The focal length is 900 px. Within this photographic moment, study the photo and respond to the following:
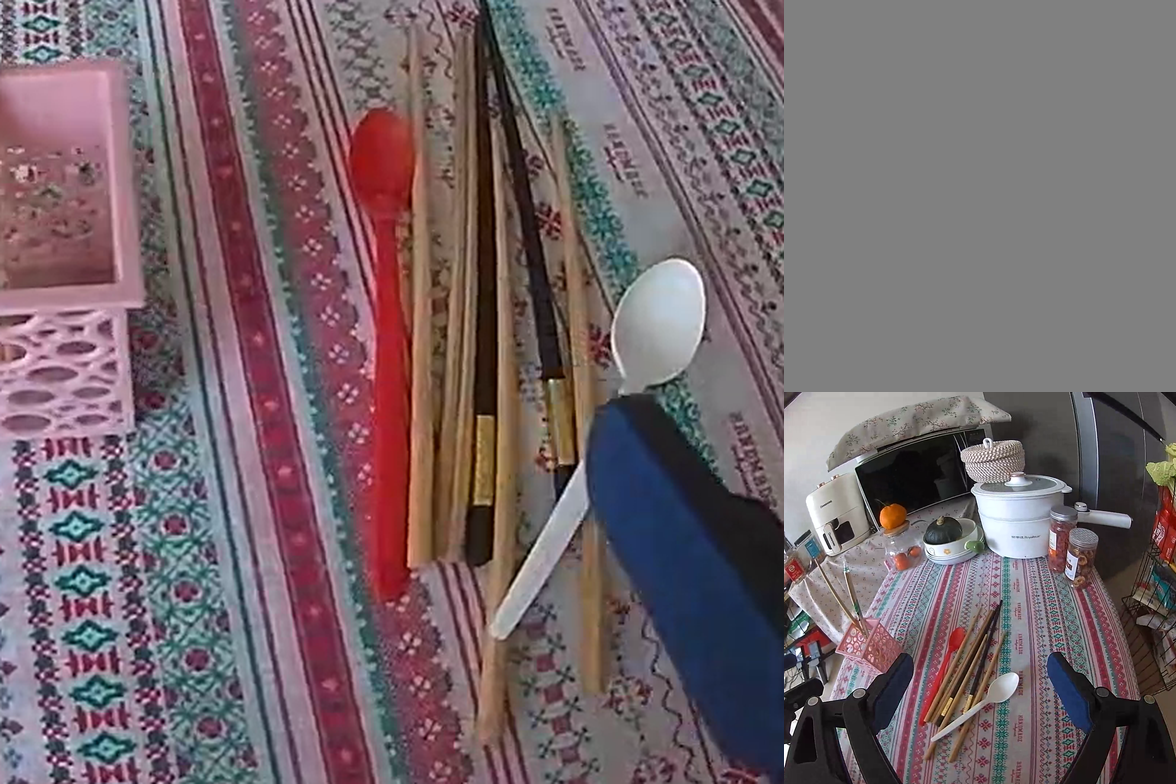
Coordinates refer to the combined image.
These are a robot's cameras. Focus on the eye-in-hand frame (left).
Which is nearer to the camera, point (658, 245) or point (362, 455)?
point (362, 455)

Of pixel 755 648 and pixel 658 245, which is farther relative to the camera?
pixel 658 245

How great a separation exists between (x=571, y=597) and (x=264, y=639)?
0.100 m

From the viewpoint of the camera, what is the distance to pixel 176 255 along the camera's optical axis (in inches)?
12.17

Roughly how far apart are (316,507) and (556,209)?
15.8 centimetres

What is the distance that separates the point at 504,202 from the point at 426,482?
0.397 feet

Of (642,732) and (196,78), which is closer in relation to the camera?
(642,732)

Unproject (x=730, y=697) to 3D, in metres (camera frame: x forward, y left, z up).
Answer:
(0.081, -0.034, -0.032)

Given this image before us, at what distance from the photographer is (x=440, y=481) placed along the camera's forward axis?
29.5 centimetres

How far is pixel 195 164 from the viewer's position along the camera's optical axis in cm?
32.5

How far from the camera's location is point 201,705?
0.255 meters

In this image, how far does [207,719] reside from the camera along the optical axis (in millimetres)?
253

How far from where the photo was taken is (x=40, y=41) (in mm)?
327

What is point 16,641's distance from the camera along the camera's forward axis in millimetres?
248

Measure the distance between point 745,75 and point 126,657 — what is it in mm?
385

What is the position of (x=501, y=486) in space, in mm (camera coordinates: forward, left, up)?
(298, -37, -32)

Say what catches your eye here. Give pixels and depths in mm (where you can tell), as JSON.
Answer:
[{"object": "white spoon", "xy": [661, 323], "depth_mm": 331}, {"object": "pink perforated holder", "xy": [20, 245]}, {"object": "red spoon", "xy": [386, 318], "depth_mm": 314}]

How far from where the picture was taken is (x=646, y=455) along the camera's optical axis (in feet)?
0.329
